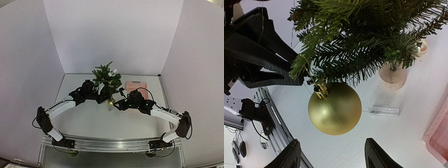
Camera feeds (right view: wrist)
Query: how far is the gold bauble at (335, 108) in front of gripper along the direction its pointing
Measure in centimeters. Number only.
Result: 2.6
